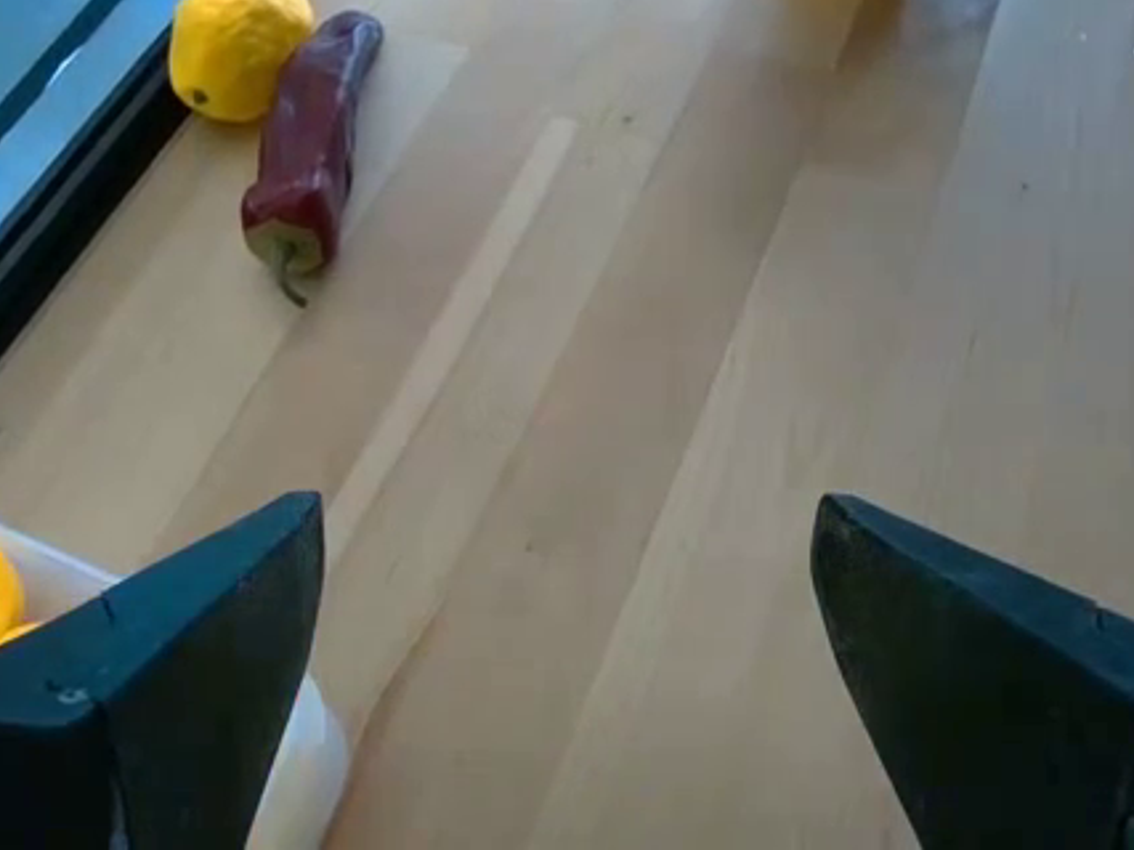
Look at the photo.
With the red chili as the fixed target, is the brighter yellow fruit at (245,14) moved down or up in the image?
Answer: Down.
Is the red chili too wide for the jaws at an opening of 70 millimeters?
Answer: Nope.
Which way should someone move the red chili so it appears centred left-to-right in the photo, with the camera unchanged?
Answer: Right.
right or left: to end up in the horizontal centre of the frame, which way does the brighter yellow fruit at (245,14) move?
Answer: Right.
